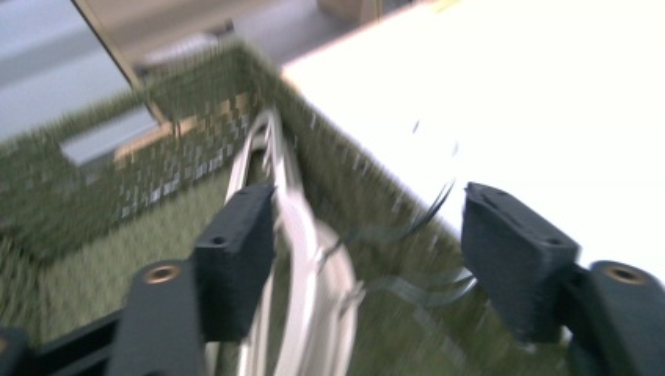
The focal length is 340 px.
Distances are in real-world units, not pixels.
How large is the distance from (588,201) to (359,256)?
0.196 meters

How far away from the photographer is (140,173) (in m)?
0.315

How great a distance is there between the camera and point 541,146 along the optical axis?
0.326m

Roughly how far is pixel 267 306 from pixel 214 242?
19.9 cm

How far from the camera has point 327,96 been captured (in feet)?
1.413

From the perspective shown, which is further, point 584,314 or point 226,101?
point 226,101

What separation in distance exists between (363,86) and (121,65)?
114.5 cm

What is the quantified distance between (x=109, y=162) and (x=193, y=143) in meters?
0.072

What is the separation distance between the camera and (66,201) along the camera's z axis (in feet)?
0.959

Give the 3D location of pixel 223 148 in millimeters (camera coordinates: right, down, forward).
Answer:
(-113, -42, 352)

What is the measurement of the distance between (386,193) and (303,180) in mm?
152

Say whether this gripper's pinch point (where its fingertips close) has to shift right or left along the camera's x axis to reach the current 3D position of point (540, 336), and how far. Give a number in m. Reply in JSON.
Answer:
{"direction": "right", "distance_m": 0.035}

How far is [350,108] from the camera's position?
1.333 feet

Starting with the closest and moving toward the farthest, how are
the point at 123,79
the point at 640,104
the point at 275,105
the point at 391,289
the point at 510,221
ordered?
the point at 510,221 < the point at 391,289 < the point at 275,105 < the point at 640,104 < the point at 123,79

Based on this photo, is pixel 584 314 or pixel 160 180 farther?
pixel 160 180

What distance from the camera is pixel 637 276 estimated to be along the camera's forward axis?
0.202 feet

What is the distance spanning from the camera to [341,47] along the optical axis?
0.540 m

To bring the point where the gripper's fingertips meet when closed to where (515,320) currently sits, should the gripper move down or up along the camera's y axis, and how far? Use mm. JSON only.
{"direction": "down", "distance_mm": 23}

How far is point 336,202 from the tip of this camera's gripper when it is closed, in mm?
167

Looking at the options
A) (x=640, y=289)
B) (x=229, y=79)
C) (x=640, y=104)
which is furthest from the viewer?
(x=640, y=104)

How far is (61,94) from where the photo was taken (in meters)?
1.124

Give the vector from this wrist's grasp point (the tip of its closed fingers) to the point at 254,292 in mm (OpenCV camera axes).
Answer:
(-29, 18, -30)

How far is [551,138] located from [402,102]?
0.518ft

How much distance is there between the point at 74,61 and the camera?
1.096 metres

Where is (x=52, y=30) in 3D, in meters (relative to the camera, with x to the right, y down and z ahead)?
(-0.848, -0.477, 1.022)

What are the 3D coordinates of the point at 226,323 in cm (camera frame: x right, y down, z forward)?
(-2.3, 3.0, 7.4)

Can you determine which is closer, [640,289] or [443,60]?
[640,289]
